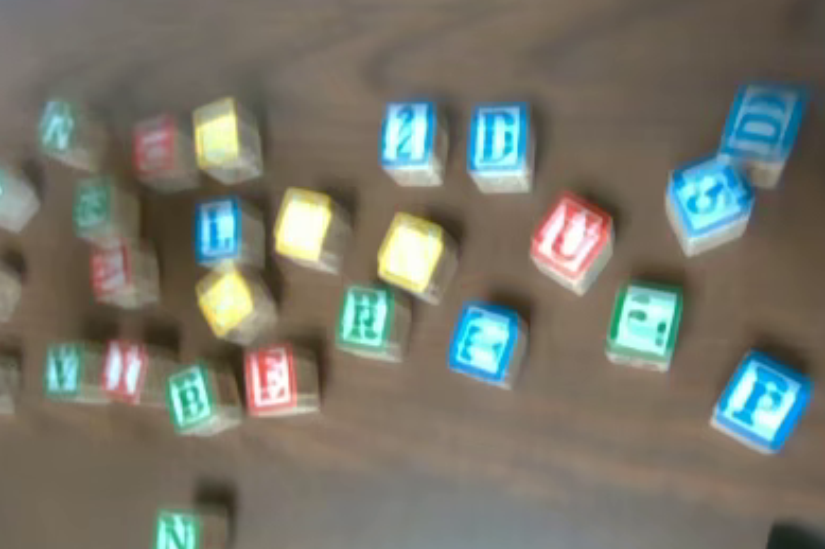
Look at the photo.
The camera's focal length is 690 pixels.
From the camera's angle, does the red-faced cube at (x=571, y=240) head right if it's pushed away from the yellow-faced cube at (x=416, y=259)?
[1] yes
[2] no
1

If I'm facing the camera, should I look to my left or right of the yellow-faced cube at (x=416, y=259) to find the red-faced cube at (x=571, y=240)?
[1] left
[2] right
1

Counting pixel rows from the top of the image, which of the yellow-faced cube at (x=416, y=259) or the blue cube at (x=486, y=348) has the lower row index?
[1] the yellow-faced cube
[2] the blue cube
1

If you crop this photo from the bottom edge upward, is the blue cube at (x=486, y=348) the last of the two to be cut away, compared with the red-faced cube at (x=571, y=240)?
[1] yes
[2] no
2

